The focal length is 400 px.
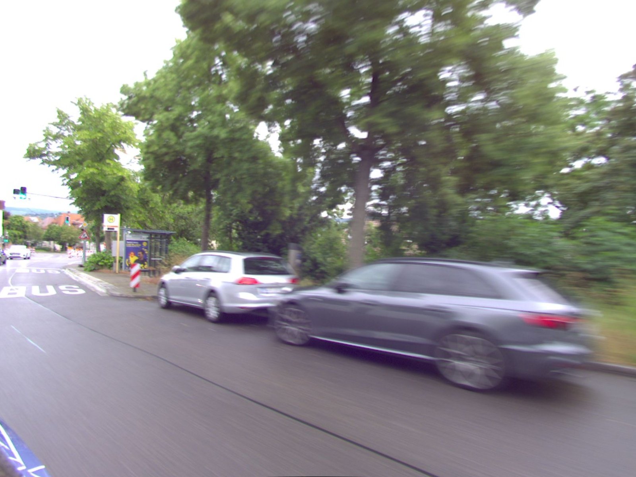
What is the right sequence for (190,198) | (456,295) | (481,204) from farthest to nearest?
(190,198) > (481,204) > (456,295)

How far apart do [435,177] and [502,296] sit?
9207mm

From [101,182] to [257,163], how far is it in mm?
16173

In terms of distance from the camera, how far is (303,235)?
1799cm

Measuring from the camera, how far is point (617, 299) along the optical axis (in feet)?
20.4

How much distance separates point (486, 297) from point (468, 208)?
31.9 feet

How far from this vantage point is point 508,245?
11.4 meters

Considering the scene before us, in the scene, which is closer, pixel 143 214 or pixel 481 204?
pixel 481 204

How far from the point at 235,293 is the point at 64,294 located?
344 inches

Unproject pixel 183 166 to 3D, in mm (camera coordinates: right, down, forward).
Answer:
(-4957, -2591, 14655)

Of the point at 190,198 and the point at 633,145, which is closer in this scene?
the point at 633,145

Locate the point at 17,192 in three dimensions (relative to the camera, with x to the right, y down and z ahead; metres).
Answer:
(-24.59, -3.63, 32.42)

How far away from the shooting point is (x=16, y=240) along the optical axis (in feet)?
231

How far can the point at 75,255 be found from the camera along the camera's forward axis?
2794 inches

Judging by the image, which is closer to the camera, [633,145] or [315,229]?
[633,145]

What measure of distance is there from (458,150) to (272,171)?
599 cm

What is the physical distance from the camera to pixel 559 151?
29.7ft

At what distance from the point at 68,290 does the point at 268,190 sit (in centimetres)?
802

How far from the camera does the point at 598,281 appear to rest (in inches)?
400

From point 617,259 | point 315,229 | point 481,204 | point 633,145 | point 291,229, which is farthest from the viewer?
point 315,229

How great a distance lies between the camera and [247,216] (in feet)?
64.1

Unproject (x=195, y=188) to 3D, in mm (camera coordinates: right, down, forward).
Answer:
(-4765, -1898, 15455)

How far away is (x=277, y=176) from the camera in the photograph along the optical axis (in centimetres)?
1348
